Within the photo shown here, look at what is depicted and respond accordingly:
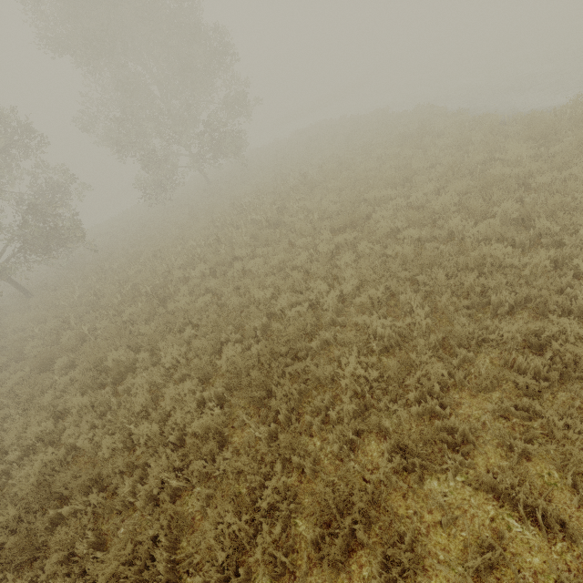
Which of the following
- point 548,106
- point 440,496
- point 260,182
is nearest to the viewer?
point 440,496

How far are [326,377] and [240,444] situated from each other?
5.83ft

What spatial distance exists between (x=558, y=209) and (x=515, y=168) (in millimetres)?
3146

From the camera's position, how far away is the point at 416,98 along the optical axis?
22906 millimetres

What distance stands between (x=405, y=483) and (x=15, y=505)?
6.95 metres

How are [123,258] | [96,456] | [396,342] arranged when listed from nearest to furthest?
[396,342], [96,456], [123,258]

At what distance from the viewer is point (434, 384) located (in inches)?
163

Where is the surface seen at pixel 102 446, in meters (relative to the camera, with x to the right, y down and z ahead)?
(-3.42, 2.81, 5.28)

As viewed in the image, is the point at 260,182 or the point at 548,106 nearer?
the point at 548,106

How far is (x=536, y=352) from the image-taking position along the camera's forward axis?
13.6ft

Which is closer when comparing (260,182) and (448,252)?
(448,252)

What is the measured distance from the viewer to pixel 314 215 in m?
9.80

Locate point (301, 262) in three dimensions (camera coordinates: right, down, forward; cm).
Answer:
(27, -81, 823)

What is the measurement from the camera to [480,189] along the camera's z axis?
7301 mm

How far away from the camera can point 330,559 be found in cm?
300

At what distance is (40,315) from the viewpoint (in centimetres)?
1328

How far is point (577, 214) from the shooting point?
5.45 m

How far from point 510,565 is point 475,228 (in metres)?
5.53

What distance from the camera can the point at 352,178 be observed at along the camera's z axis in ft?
37.5

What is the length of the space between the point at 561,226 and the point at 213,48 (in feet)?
69.8

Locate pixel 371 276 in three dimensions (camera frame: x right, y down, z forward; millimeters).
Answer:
(1665, -314, 6090)

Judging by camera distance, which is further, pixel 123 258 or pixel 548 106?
pixel 123 258

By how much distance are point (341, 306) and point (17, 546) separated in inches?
272
